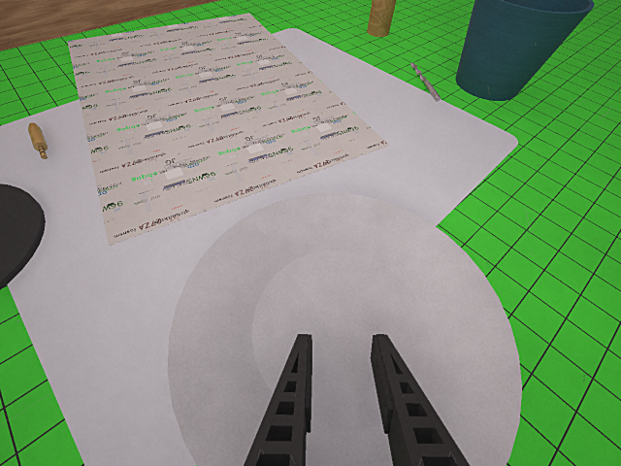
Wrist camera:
In the tool frame, the cup seen at (513, 43) is offset from the fingertips by 14.7 cm to the right, 13.5 cm up and 19.3 cm forward.
Along the gripper's pointing direction, the drill bit seen at (426, 83) lies ahead of the fingertips by 23.3 cm.
Using the gripper's own axes, the move from the fingertips to the plug seen at (38, 140) is 21.5 cm to the left, 6.9 cm up and 12.1 cm forward.
In its own frame, the gripper should go toward the drill bit seen at (426, 83) by 9.5 cm to the right and 10.5 cm up.
